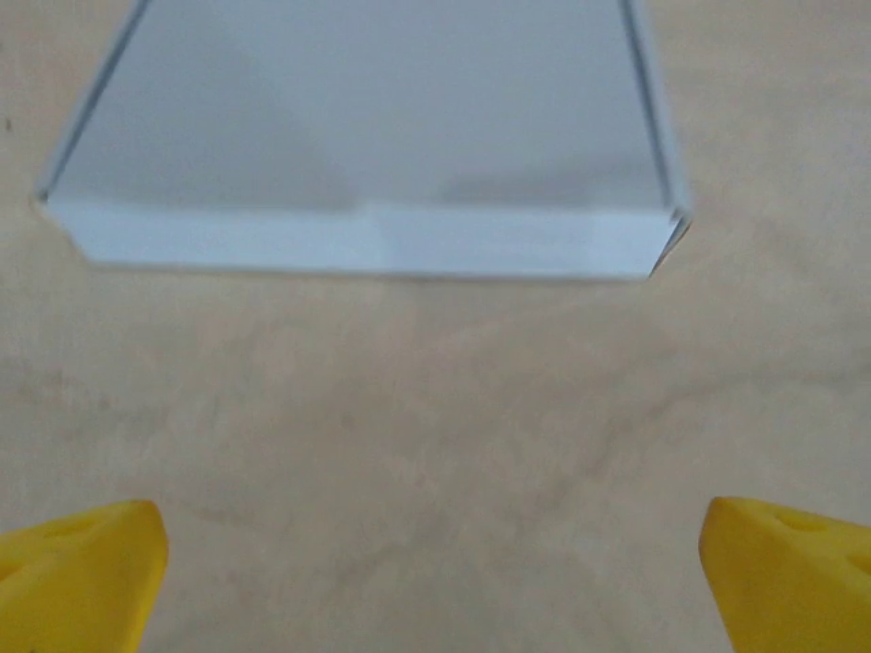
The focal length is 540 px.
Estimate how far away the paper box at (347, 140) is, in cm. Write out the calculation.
Actual size ≈ 20.2 cm
Edges: (63, 140), (674, 140)
Size in pixels = 674 − 63 = 611 px
Depth = focal length × actual size ÷ size in pixels = 540 × 20.2 ÷ 611 = 17.9 cm
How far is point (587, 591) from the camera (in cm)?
13.9
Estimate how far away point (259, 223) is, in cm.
16.9
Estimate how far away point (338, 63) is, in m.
0.19
